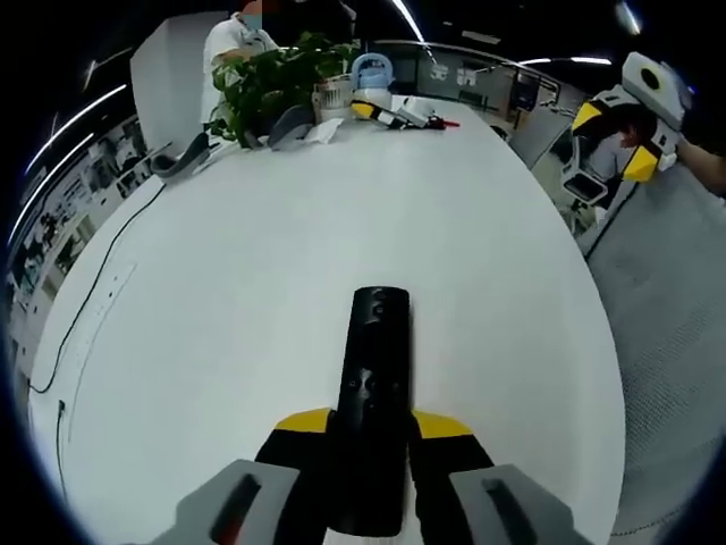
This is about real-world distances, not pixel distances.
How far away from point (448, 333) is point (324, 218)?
0.162m

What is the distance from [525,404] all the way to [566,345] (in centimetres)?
6.7

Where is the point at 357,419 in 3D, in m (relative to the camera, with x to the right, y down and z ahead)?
(-0.008, 0.057, 0.097)

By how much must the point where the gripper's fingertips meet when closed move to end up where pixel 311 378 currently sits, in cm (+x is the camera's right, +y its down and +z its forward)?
(-3.7, 0.1, 1.1)

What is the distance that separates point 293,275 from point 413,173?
224 mm

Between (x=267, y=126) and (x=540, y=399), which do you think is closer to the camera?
(x=540, y=399)

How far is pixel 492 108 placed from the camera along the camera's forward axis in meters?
4.093

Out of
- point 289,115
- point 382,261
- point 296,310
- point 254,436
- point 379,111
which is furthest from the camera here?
point 379,111

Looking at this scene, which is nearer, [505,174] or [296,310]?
[296,310]

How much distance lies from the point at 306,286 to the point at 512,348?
157mm

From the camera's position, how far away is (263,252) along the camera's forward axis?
202mm

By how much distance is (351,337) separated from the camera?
0.126m

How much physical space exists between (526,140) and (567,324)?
1117 millimetres

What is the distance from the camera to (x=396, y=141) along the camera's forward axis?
0.394 meters

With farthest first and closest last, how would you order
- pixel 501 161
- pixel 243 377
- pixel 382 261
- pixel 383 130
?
pixel 383 130
pixel 501 161
pixel 382 261
pixel 243 377

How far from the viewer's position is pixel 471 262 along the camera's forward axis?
194 mm

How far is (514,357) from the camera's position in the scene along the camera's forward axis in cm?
14.2

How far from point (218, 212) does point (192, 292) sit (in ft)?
0.450

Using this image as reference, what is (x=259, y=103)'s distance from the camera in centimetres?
34.5

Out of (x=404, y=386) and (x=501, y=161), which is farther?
(x=501, y=161)

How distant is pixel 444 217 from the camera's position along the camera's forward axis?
23.4cm

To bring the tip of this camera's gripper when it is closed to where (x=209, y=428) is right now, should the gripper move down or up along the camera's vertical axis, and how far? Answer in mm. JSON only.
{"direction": "down", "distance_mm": 37}

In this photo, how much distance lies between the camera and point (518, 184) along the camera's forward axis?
0.307m

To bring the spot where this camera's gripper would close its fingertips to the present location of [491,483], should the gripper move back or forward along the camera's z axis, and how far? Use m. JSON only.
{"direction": "back", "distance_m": 0.075}

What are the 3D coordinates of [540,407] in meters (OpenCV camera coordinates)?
(0.108, 0.075, 0.118)

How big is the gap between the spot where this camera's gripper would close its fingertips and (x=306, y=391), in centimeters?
4.0

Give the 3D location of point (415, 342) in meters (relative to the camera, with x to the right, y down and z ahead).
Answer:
(0.025, 0.031, 0.150)
